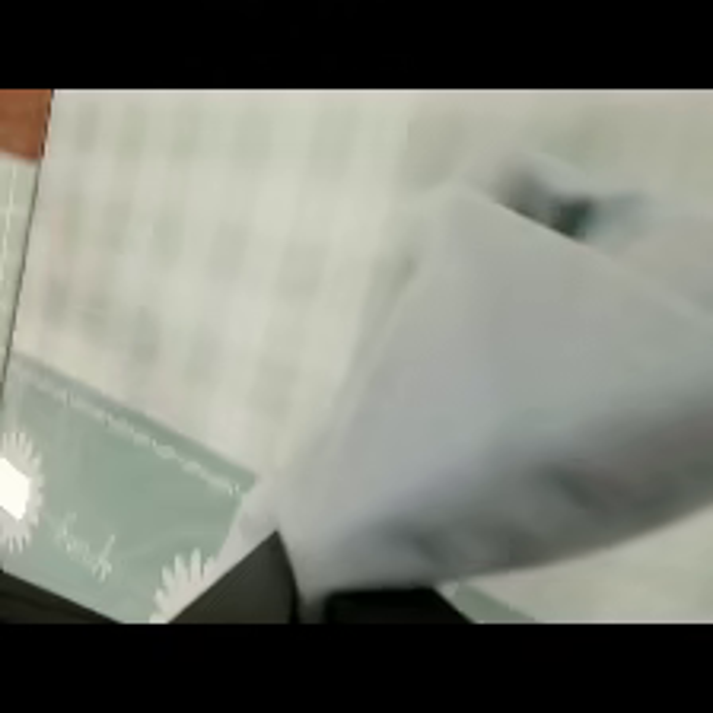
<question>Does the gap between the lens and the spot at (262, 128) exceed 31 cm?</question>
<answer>yep</answer>
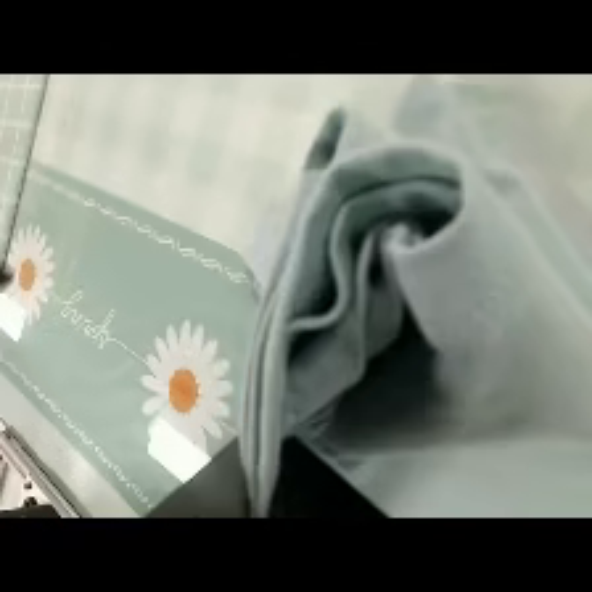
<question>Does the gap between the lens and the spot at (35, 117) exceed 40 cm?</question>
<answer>yep</answer>
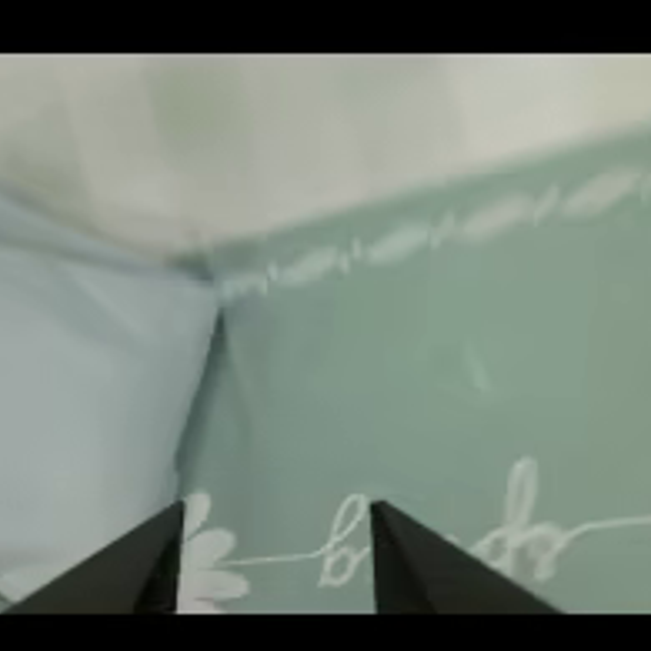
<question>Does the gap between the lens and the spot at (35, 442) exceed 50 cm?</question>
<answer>nope</answer>
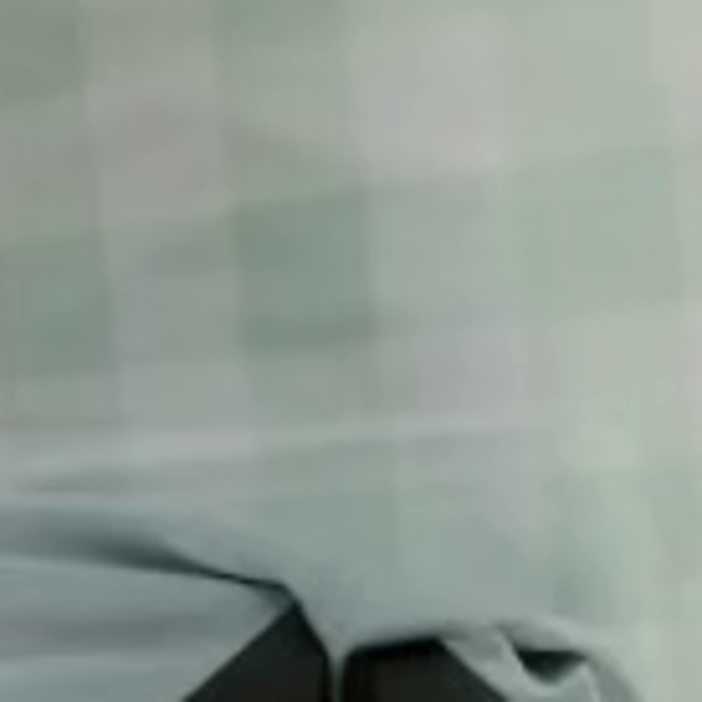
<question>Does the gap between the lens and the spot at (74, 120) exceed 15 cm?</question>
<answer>yep</answer>
